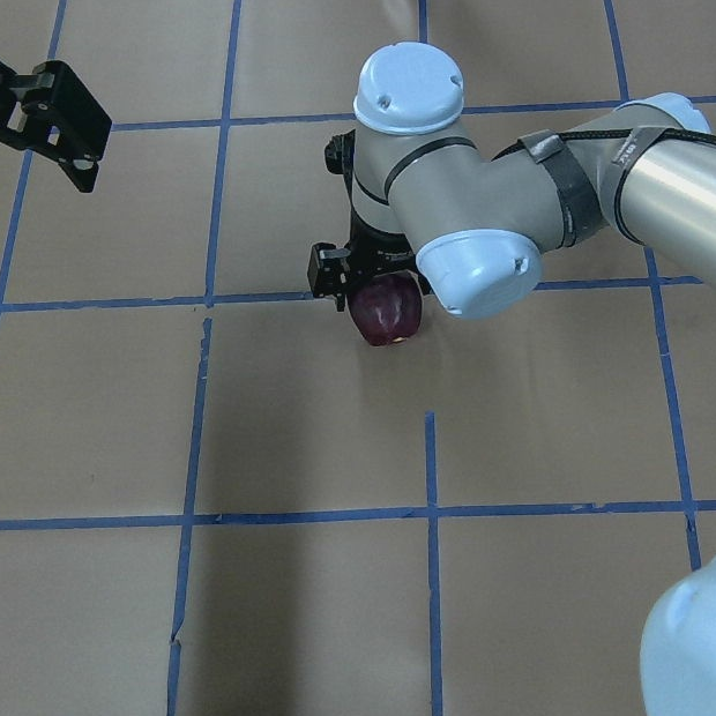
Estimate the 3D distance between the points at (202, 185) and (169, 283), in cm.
13.0
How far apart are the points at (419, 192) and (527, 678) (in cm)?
45.2
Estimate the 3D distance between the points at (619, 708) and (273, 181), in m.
0.653
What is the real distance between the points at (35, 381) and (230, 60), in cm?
46.3
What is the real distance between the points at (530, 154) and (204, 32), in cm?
65.8
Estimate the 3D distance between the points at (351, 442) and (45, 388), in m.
0.338
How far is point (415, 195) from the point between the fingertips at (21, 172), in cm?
25.7
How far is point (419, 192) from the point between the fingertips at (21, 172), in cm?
26.0
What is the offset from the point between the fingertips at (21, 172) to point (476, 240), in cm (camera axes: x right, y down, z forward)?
29.5, 4.4, 0.3
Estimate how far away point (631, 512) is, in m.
0.774
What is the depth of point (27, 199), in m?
0.962
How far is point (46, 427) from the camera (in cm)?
84.1
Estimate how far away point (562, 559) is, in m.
0.763
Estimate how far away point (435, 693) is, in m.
0.718
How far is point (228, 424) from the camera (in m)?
0.833
